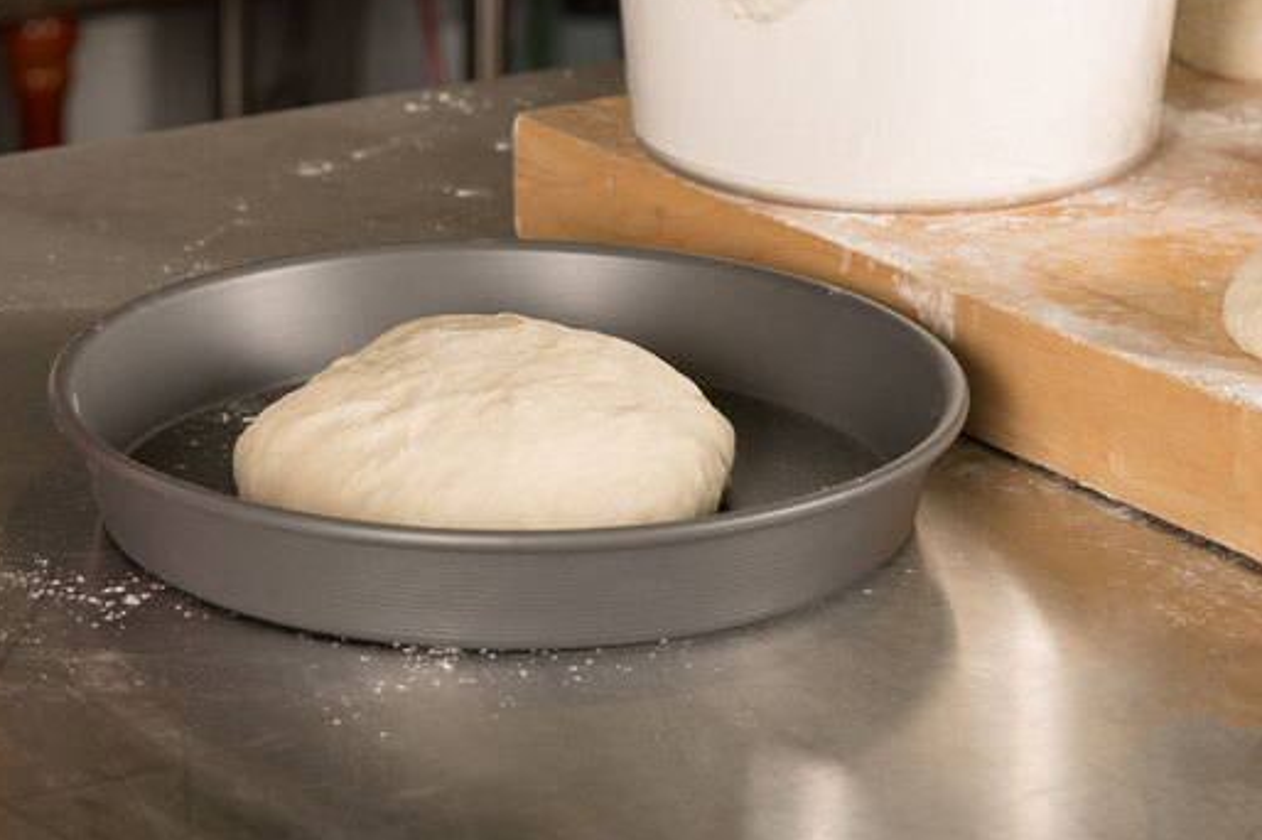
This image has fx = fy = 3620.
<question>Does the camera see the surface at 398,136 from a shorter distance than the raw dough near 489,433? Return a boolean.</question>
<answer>False</answer>
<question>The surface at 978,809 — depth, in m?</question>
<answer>0.892 m.</answer>
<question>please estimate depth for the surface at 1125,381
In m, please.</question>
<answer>1.033 m.</answer>
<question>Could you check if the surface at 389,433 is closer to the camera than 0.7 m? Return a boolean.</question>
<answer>False</answer>
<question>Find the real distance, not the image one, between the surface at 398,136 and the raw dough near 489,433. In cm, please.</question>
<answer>44.6 cm.</answer>
